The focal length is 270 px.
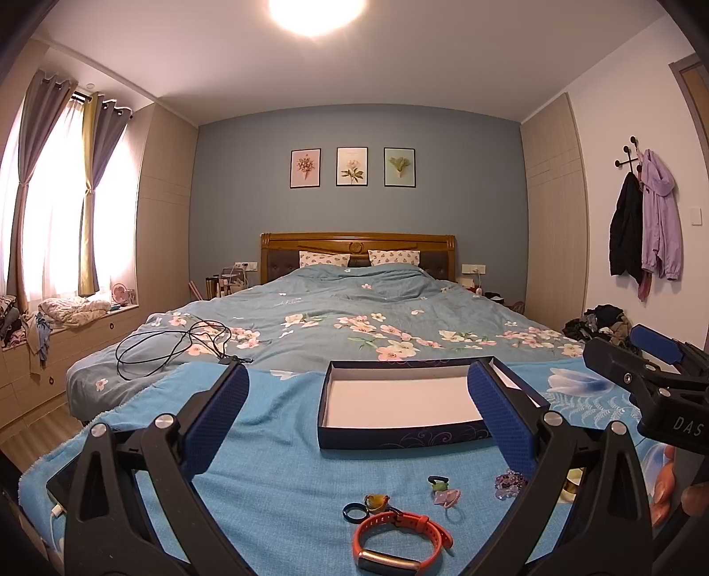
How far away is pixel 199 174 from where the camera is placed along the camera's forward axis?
2.467m

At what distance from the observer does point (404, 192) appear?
2412 millimetres

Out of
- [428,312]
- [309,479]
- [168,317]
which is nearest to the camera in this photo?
[309,479]

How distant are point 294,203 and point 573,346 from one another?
7.966 feet

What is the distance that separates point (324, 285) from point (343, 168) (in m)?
1.242

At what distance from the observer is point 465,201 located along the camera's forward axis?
2391 millimetres

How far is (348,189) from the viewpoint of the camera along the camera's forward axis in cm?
243.1

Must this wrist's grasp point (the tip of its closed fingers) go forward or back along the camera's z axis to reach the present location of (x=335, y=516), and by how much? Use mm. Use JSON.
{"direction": "forward", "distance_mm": 37}

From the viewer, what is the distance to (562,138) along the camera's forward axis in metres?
1.598

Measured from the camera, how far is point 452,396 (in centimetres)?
37.5

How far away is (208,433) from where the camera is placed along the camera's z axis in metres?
0.069

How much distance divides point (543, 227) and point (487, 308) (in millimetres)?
1519

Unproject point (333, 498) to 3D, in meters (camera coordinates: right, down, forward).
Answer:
(-0.022, 0.191, 0.190)

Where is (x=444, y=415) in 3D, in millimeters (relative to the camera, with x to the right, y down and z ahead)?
(117, 175, 325)

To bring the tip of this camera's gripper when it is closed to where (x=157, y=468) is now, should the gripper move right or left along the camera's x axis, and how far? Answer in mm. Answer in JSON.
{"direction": "left", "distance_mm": 48}

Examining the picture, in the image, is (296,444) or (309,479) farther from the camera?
(296,444)

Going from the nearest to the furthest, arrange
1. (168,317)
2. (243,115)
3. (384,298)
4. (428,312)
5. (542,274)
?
(168,317)
(428,312)
(384,298)
(542,274)
(243,115)

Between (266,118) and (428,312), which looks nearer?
(428,312)

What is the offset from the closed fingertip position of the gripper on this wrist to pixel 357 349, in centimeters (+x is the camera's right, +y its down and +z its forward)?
(0.1, 12.9, 55.4)

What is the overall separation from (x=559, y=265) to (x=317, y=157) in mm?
2433

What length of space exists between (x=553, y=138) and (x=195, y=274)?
12.589ft

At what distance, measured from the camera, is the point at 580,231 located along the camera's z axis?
5.193 feet

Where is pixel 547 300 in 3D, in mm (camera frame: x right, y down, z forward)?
(1749, 138, 2075)

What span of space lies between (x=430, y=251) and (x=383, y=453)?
2248 millimetres

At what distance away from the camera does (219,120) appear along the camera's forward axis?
7.764ft

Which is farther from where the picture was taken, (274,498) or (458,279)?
(458,279)

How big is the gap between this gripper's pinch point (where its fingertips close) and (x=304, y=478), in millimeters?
182
